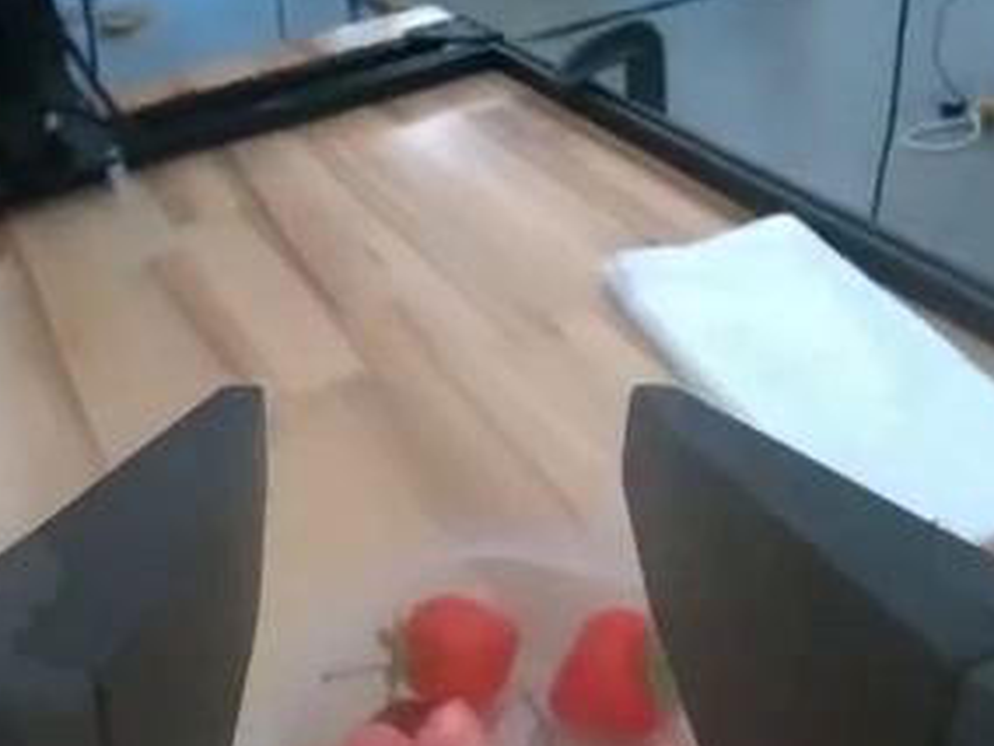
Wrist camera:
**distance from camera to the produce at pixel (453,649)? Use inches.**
14.1 in

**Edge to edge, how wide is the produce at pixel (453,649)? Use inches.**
1.6 in

